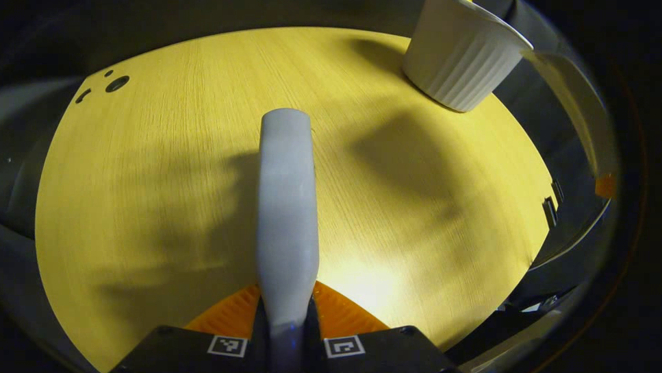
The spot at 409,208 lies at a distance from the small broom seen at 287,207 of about 157 mm.
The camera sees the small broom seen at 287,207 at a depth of 111 mm.
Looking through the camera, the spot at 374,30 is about 420 mm away.
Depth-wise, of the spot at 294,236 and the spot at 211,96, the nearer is the spot at 294,236.
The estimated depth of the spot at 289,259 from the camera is 100 mm.
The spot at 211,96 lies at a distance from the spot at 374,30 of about 470 mm.
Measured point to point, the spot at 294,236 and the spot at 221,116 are 184 mm apart.
